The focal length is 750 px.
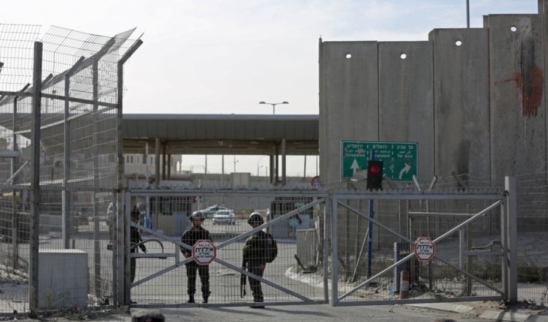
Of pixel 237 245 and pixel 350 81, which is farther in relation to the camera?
pixel 350 81

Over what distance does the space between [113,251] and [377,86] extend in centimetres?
1216

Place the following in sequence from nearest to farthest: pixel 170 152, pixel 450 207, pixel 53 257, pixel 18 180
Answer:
pixel 53 257
pixel 18 180
pixel 450 207
pixel 170 152

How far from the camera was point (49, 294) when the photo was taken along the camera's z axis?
10.3 m

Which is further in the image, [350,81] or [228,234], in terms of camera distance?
[350,81]

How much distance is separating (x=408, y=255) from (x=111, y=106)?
5.30m

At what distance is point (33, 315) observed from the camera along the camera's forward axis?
33.0ft

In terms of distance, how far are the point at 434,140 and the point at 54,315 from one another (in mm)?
13706

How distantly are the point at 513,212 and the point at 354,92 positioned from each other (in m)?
9.68

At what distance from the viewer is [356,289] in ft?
37.6

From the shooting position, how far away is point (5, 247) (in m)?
16.0

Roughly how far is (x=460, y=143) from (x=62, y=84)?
13.1 m

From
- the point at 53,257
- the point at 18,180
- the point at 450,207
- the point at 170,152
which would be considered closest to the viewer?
the point at 53,257

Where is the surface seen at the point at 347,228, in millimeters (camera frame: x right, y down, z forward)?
(1769, 1625, 17906)

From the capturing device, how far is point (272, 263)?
1285 centimetres

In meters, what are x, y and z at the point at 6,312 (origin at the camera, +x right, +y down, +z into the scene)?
(-3.62, 2.06, 10.12)

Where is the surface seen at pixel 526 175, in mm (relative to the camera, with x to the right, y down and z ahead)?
(6873, 392, 20328)

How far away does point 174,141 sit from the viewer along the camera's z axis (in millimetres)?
48156

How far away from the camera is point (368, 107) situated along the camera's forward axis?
21391 mm

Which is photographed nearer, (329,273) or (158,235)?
(158,235)

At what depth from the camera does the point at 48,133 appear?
13.6 m

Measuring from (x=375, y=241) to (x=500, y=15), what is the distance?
7.36 metres

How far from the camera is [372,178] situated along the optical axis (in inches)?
578
